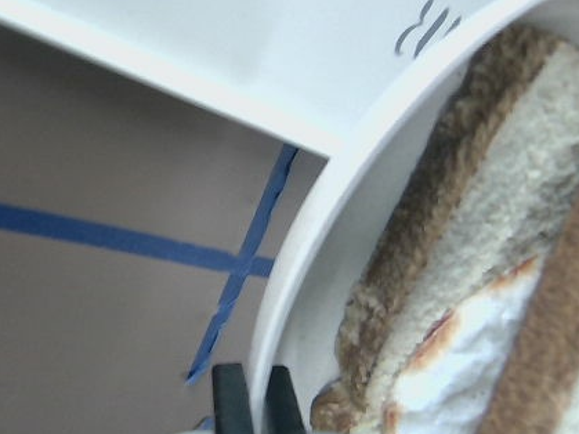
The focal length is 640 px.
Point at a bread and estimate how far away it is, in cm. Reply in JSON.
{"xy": [531, 119], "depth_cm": 15.0}
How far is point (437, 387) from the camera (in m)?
0.162
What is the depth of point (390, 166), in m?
0.155
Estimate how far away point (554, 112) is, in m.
0.149
